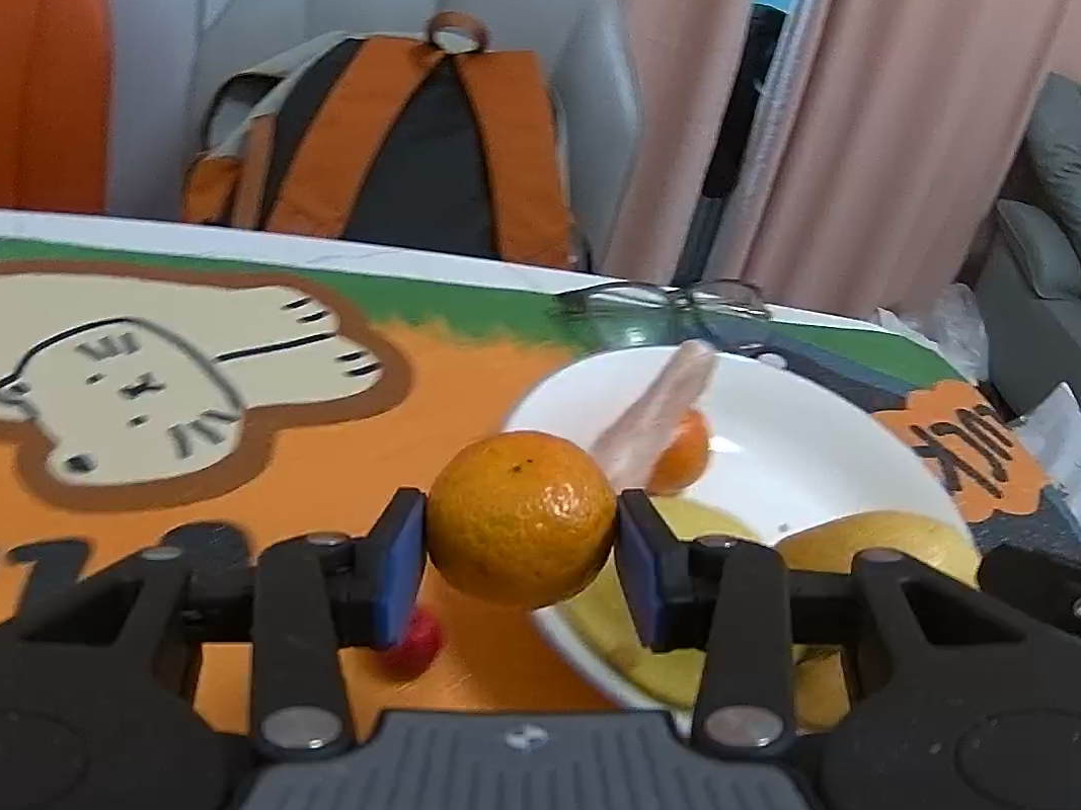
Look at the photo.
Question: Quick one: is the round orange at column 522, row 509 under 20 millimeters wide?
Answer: No

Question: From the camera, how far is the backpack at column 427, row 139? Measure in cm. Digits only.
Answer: 65.6

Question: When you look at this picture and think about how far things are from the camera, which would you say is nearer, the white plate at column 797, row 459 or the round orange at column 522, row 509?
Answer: round orange

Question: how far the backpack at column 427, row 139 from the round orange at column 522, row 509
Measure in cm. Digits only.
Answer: 57.3

